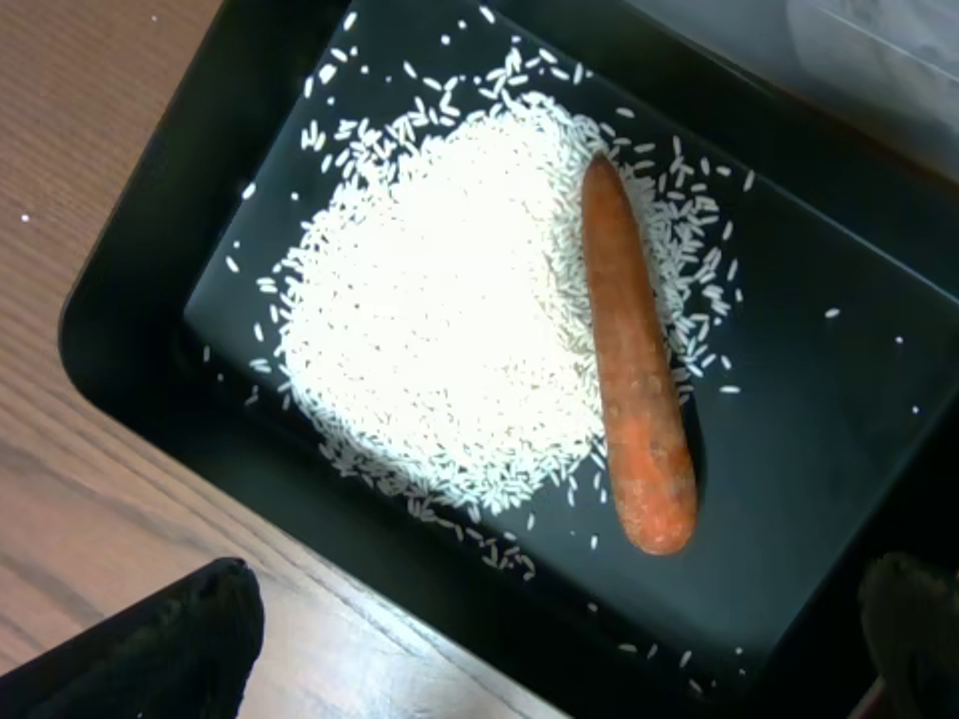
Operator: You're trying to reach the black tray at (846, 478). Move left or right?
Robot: Right
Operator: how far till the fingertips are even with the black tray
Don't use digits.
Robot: Four inches
